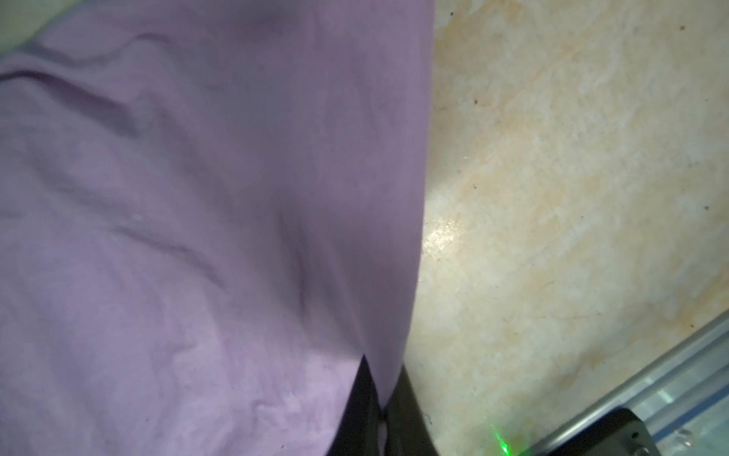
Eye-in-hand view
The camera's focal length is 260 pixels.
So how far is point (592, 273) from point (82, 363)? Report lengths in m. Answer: 0.281
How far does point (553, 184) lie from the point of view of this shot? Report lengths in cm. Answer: 14.3
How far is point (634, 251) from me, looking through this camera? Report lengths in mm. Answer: 161
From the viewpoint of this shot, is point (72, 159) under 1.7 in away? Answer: no
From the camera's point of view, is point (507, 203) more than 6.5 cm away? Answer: yes
